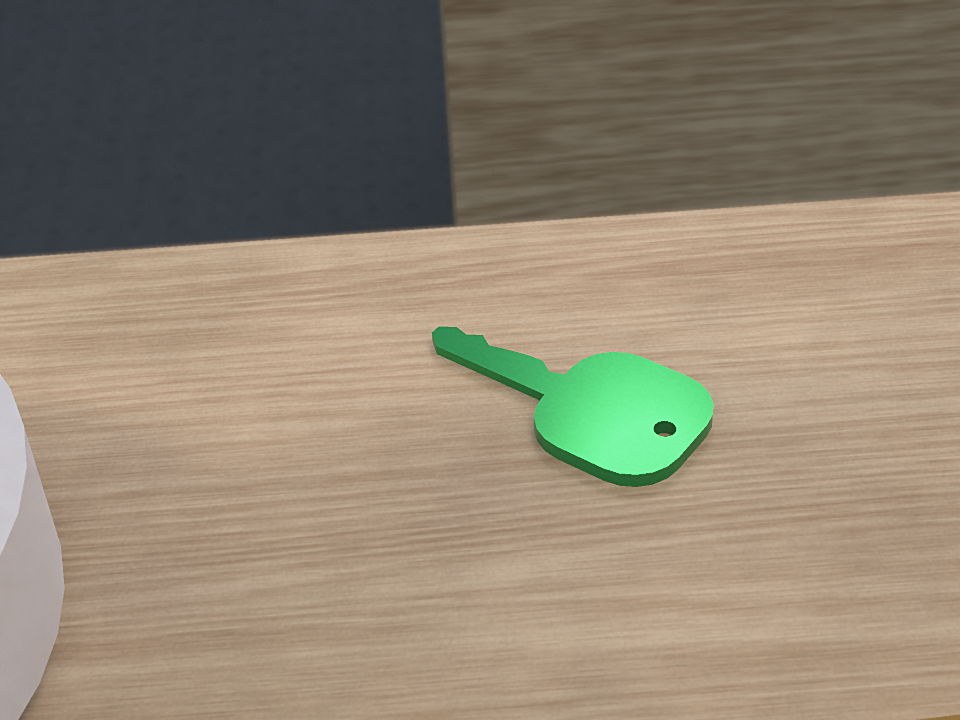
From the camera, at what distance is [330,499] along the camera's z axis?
0.916 feet

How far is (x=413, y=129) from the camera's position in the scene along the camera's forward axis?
1981 mm

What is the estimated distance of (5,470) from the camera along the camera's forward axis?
0.788 ft

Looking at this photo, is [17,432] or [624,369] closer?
[17,432]

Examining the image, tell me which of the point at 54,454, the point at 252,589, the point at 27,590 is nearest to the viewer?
the point at 27,590

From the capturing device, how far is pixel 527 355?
0.301 metres

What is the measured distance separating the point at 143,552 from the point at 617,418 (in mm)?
84

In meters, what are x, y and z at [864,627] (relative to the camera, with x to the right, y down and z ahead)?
(0.059, 0.041, 0.254)

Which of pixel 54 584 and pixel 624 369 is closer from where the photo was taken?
pixel 54 584

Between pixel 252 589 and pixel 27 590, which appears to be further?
pixel 252 589

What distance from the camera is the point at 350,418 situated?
29.4cm

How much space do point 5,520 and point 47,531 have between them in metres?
0.020

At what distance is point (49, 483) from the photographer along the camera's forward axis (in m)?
0.285

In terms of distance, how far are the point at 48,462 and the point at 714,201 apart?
111.0 centimetres

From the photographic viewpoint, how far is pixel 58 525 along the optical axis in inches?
10.92

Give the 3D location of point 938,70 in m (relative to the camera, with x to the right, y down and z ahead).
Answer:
(0.357, -0.226, 1.286)

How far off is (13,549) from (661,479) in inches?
4.20

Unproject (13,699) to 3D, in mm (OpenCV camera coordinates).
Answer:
(-68, 49, 240)

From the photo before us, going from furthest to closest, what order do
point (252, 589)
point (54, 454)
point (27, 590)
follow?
point (54, 454) → point (252, 589) → point (27, 590)

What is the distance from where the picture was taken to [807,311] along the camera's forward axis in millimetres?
311

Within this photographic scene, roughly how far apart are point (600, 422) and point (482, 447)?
0.069 feet

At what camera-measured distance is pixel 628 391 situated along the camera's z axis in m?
0.292
